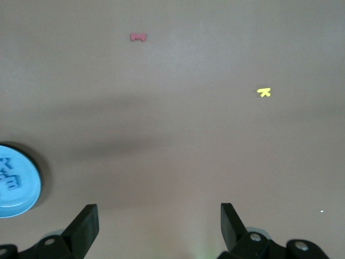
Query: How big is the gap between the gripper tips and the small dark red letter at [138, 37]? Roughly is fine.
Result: The small dark red letter at [138, 37] is 42 cm away.
